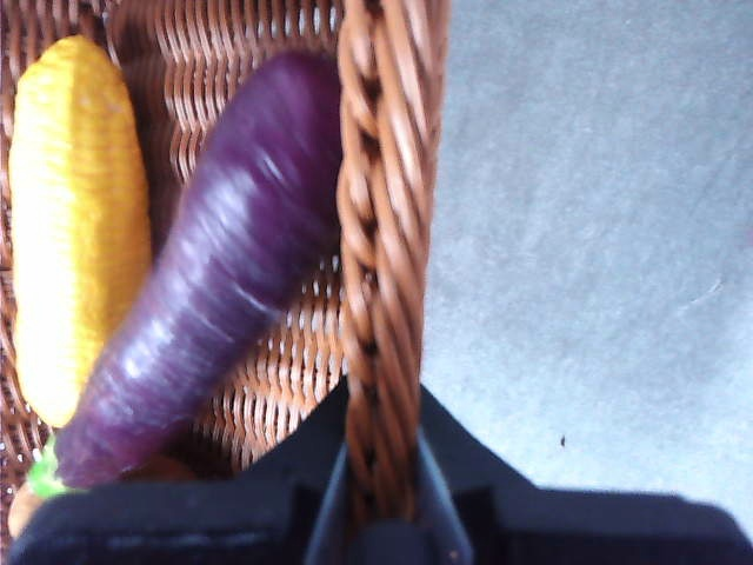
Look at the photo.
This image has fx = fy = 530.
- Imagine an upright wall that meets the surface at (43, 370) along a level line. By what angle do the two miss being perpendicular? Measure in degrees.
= 10
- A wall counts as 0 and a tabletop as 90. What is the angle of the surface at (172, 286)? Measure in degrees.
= 81
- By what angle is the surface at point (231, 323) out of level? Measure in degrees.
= 49
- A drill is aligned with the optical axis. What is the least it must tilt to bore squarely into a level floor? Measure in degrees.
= 27
